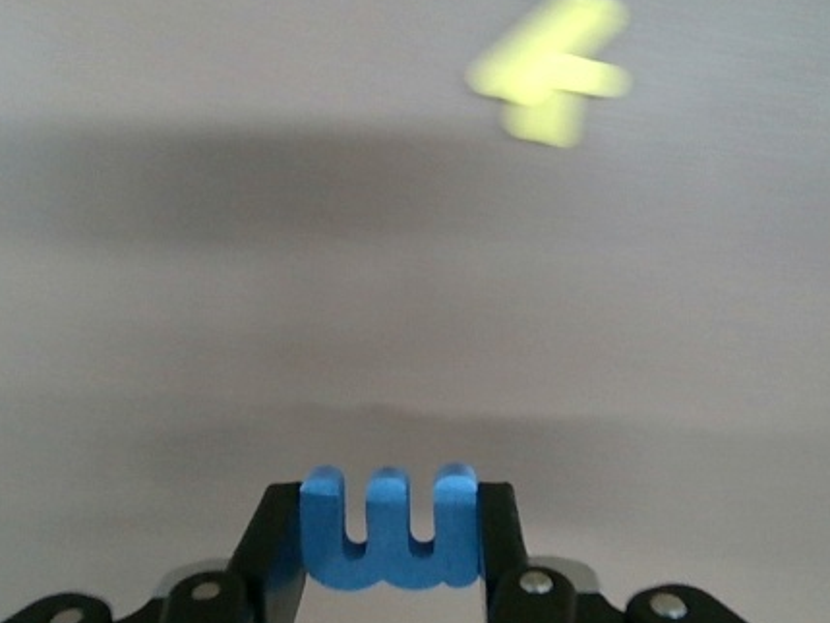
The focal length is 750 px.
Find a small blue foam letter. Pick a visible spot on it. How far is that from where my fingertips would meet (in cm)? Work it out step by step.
Where the fingertips would meet: pixel (388, 523), depth ≈ 16.4 cm
Small blue foam letter: pixel (389, 527), depth ≈ 14.6 cm
Forward = object depth − fingertip depth = 14.6 − 16.4 = -1.8 cm
Right of the fingertips ≈ 0.1 cm
Down from the fingertips ≈ -0.6 cm
Distance = √(forward² + right² + down²) = √((-1.8)² + 0.1² + (-0.6)²) = 1.9 cm
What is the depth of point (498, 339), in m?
0.198
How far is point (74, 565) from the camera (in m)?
0.213
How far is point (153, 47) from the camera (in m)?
0.187
